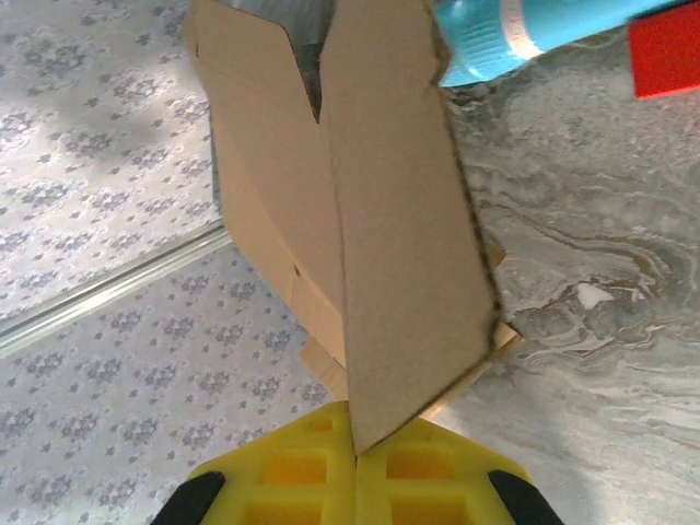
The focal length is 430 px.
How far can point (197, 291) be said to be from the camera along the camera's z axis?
0.784 meters

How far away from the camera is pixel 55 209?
535 mm

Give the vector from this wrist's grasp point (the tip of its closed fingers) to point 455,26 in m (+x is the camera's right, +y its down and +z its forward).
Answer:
(0.050, -0.151, 0.114)

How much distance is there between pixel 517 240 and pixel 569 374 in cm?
11.2

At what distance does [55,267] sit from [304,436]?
27.48 inches

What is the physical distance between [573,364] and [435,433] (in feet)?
0.916

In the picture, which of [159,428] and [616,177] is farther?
[159,428]

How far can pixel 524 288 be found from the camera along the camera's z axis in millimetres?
310

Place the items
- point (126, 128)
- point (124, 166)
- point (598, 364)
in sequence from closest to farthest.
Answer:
point (598, 364) < point (126, 128) < point (124, 166)

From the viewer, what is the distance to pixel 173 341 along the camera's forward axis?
2.406ft

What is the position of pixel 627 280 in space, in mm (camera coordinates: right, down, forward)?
(161, 10, 247)

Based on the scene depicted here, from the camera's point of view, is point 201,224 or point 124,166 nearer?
point 124,166

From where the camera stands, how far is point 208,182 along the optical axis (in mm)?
698

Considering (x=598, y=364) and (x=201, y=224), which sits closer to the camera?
(x=598, y=364)

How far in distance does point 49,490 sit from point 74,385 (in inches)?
5.74

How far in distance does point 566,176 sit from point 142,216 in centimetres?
61.2

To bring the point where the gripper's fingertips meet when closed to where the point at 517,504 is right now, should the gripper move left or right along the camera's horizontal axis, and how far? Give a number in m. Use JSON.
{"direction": "right", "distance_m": 0.021}

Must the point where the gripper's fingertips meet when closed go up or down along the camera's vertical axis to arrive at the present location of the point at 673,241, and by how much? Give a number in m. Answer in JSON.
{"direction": "up", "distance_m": 0.047}

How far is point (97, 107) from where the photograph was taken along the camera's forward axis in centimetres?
45.8

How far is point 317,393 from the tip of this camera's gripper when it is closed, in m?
0.693

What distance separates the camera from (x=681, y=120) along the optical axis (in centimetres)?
19.1

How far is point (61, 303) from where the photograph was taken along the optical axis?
68.9 cm

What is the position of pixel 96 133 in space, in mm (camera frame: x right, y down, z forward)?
(-292, -148, 485)

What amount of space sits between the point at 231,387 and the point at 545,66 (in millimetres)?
666

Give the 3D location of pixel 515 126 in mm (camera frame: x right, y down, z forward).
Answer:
(98, -82, 254)

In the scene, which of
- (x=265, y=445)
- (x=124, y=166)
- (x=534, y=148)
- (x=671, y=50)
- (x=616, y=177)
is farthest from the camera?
(x=124, y=166)

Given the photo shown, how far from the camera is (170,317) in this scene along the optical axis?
75.0 centimetres
